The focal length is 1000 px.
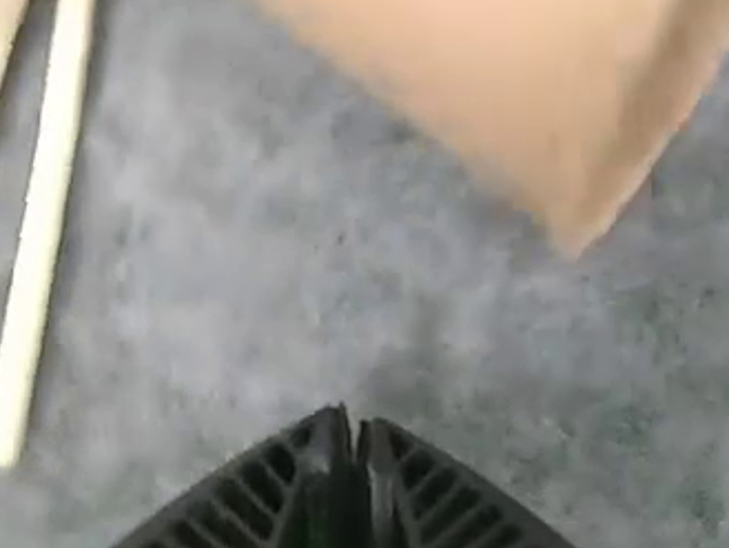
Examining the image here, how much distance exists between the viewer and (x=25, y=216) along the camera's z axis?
159mm

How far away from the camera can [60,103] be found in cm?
16.5

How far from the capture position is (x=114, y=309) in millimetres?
158

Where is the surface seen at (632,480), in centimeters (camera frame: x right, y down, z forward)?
(4.2, 3.3, 15.6)

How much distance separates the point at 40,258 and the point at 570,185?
8.2 centimetres

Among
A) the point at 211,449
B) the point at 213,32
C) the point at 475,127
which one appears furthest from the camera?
the point at 213,32

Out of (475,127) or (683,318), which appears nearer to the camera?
(475,127)

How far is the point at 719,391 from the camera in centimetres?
16.1

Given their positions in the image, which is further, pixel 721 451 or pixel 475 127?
pixel 721 451

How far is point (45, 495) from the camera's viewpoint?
0.149 meters

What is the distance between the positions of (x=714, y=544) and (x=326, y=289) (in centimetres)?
7.3

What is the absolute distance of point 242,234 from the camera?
0.163 meters

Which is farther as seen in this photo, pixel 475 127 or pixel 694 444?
pixel 694 444

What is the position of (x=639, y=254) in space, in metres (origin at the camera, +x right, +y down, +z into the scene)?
(0.047, -0.003, 0.167)

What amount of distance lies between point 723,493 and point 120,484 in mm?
93

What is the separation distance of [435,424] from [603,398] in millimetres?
28

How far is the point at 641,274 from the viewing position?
166 millimetres

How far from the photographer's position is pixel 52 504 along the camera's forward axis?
0.488ft

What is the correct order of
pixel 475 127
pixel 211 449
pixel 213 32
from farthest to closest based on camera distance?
pixel 213 32, pixel 211 449, pixel 475 127

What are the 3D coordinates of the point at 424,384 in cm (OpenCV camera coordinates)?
(0.9, 1.8, 15.8)

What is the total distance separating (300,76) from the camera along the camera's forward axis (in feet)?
0.565

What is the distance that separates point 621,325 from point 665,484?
26 millimetres

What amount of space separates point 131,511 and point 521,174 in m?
0.075
